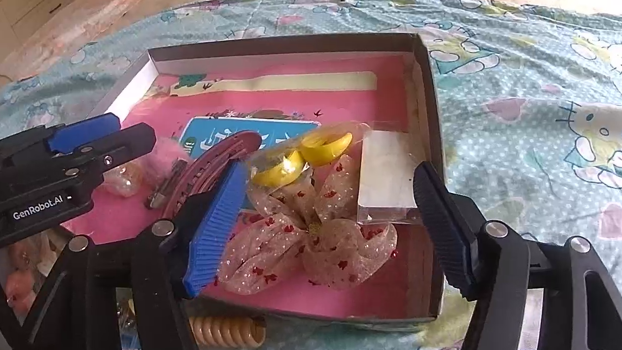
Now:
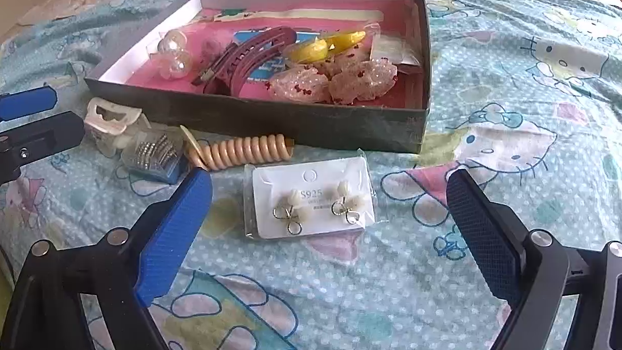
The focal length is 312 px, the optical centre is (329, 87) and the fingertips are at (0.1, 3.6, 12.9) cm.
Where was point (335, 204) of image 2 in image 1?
out of view
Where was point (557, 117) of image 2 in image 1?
[601, 237]
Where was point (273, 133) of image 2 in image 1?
[238, 317]
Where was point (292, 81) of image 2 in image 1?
[251, 251]
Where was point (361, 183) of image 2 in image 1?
out of view
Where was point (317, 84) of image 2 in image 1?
[285, 250]
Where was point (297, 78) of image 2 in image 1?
[258, 245]
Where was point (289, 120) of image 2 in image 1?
[251, 314]
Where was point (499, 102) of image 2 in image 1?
[533, 230]
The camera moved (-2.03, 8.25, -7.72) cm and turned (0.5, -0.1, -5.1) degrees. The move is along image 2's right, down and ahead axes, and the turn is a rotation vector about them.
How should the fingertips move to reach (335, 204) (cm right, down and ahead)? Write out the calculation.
Match in image 1: out of view, so can't triangulate
Depth by eye: about 15.2 cm
Right of the camera: about 0.3 cm
Down from the camera: about 5.9 cm
From the fingertips = (right, down, depth) - fingertips = (0.3, 5.9, 15.2) - (0.1, 3.6, 12.9) = (0.2, 2.3, 2.3) cm
If I closed now, would that point be between the fingertips? no
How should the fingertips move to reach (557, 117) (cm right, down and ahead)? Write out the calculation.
Match in image 1: (601, 237)
Lens distortion: too large to triangulate
Depth by eye: about 19.3 cm
Right of the camera: about 17.6 cm
Down from the camera: about 2.3 cm
From the fingertips = (right, down, depth) - fingertips = (17.6, 2.3, 19.3) - (0.1, 3.6, 12.9) = (17.5, -1.3, 6.4) cm
If I closed now, would that point be between the fingertips? no
